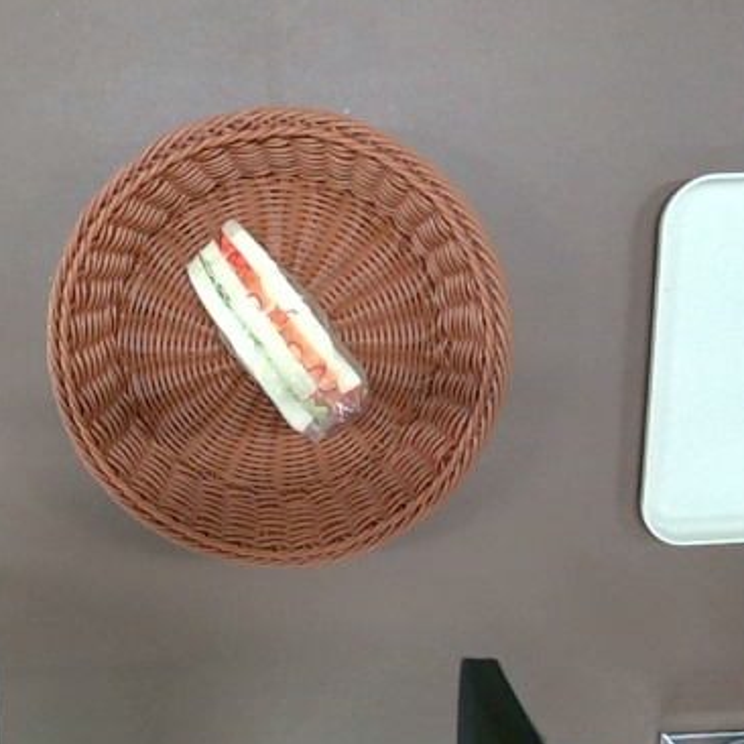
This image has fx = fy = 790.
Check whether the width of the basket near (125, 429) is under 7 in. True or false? False
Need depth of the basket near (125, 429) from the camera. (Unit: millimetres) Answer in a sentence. The basket near (125, 429) is at a depth of 539 mm.
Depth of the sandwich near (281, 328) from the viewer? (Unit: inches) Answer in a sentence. The sandwich near (281, 328) sits 17.9 in from the camera.
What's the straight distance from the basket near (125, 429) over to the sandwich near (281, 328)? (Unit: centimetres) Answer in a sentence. The segment joining the basket near (125, 429) and the sandwich near (281, 328) has a length of 15.0 cm.
